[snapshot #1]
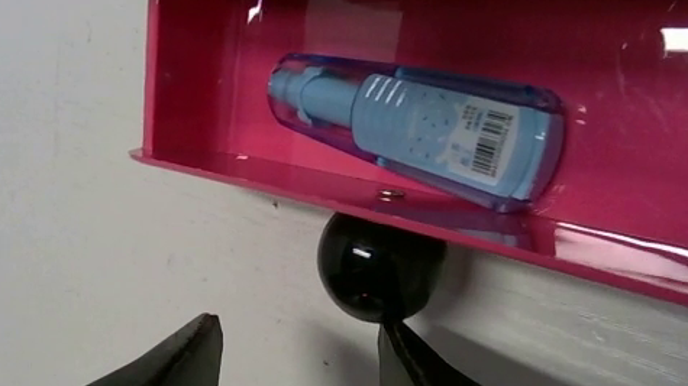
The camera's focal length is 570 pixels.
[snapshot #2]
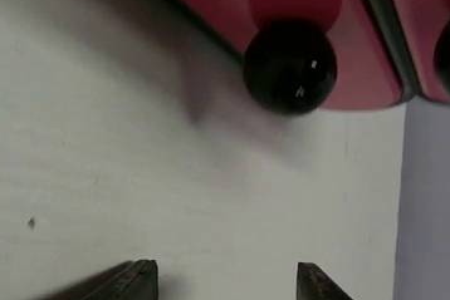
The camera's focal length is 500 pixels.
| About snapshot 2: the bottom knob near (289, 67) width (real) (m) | 0.029 |
